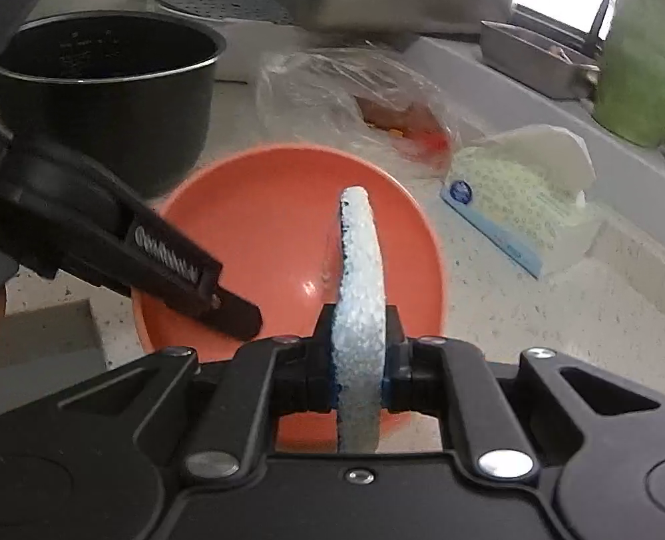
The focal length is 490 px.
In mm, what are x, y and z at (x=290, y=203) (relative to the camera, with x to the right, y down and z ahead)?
(-20, -32, 237)

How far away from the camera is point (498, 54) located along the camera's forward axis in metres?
0.485

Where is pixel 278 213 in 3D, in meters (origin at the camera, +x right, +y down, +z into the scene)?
(-0.026, -0.027, 0.236)

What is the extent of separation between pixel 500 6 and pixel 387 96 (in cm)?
21.7

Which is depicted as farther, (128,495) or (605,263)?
(605,263)

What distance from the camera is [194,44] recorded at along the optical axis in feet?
1.347

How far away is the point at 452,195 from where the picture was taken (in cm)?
44.3

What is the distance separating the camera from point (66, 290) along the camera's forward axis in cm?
28.6

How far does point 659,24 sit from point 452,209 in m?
0.260

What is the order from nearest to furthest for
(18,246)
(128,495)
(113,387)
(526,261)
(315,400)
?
1. (128,495)
2. (113,387)
3. (315,400)
4. (18,246)
5. (526,261)

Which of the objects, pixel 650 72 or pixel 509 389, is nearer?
pixel 509 389

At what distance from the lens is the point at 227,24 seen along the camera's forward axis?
1.672 ft

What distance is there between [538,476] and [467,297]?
1.020 ft

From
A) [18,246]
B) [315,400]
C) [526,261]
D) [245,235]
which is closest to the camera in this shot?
[315,400]

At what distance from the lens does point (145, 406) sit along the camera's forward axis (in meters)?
0.070

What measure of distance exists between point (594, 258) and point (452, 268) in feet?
0.517

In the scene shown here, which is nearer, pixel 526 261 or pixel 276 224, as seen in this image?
pixel 276 224

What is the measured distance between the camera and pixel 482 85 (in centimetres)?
50.3

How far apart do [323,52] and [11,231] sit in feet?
1.351

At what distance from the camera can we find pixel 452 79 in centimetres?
53.5

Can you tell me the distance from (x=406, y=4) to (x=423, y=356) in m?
0.532

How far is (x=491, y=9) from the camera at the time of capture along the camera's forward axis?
0.548 meters

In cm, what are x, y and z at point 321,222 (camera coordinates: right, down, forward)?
(-0.5, -2.3, 24.3)
